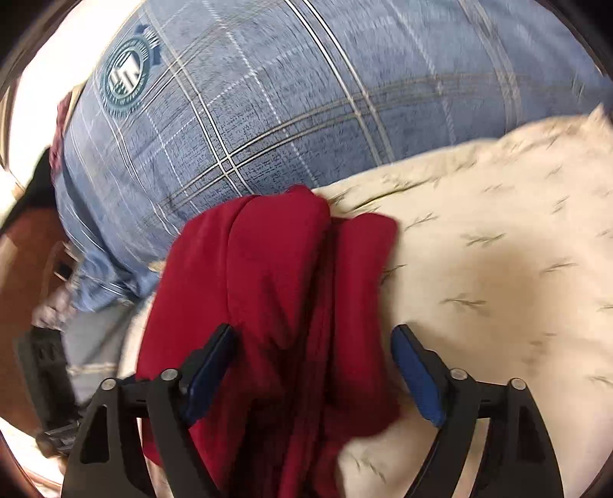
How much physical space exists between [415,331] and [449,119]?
0.19 meters

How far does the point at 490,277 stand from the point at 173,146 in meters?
0.33

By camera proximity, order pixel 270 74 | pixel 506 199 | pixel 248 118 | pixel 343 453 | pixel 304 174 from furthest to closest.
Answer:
1. pixel 304 174
2. pixel 248 118
3. pixel 270 74
4. pixel 506 199
5. pixel 343 453

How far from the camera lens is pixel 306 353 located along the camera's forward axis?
0.12 m

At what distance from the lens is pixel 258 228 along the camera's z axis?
0.16 meters

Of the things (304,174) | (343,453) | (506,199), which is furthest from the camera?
(304,174)

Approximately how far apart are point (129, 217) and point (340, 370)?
40.2cm

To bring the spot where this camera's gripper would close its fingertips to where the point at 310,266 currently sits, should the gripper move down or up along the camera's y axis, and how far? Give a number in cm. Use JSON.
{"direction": "up", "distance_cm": 3.3}

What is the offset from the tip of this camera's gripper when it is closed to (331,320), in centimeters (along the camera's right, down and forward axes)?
(1.1, -0.3, 0.2)

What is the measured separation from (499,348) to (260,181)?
258mm

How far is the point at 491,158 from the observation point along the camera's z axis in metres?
0.15

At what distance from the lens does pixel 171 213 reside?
0.940 ft

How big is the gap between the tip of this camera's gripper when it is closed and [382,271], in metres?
0.06

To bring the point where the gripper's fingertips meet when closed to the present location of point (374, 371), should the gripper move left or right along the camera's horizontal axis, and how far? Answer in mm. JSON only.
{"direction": "right", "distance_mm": 31}

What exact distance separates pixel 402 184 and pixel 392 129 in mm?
56

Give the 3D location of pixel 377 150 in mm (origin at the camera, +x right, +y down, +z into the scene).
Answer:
(65, -109, 207)

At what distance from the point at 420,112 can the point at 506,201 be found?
0.362 feet

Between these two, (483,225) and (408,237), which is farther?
(408,237)

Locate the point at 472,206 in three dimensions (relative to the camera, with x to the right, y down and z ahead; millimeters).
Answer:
(116, -39, 137)

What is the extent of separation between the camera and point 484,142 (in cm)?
16.1

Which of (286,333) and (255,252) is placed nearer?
(286,333)

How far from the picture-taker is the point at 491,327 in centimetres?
9.2

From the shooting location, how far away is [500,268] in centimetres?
10.4

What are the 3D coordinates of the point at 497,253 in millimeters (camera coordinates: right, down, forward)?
(113, -5, 109)

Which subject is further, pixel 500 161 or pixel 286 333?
pixel 500 161

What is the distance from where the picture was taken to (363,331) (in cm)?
11.9

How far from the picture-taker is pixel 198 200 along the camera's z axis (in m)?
0.27
